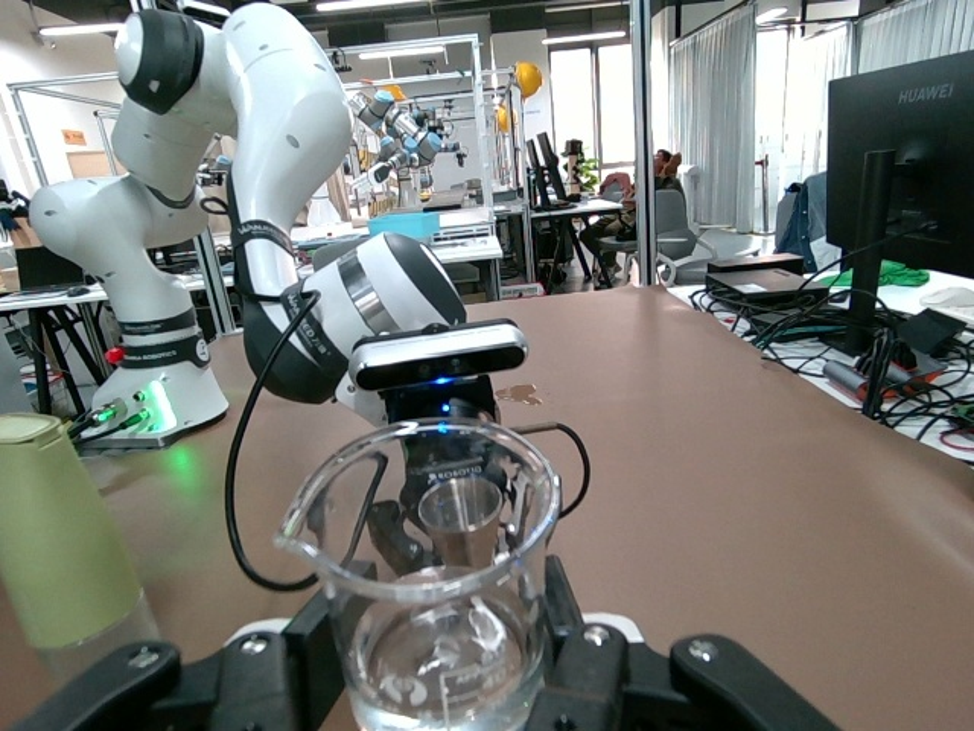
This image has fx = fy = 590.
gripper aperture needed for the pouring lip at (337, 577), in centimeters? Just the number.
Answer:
5.7
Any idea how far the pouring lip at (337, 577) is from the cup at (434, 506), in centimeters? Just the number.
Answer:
3.8
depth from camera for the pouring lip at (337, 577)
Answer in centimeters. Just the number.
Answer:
11.3
